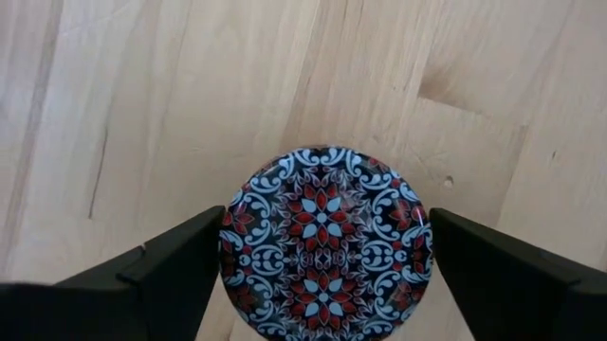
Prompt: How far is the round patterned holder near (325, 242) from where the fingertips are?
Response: around 2.7 centimeters

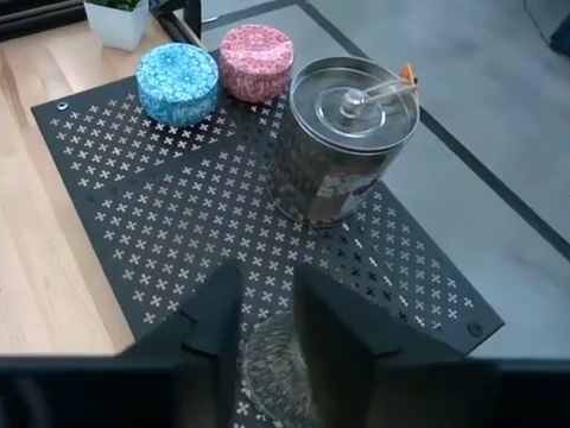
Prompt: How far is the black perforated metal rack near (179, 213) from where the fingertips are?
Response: around 17.4 centimeters

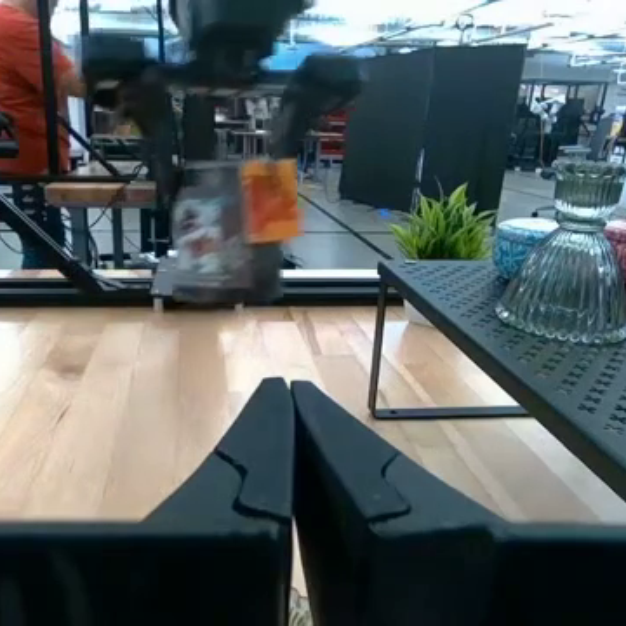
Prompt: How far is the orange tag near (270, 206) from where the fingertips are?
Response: around 26.1 centimeters

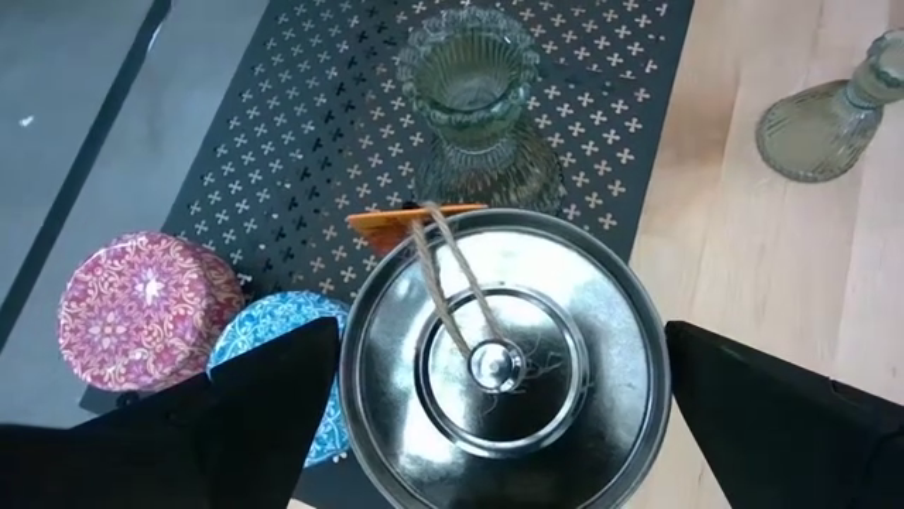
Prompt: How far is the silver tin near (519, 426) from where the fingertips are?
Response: around 2.1 centimeters

